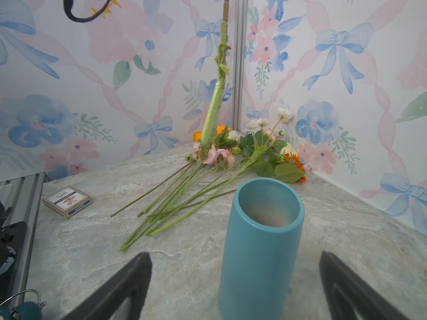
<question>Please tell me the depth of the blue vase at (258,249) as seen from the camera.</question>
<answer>16.4 centimetres</answer>
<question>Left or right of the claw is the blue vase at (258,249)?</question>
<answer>right</answer>
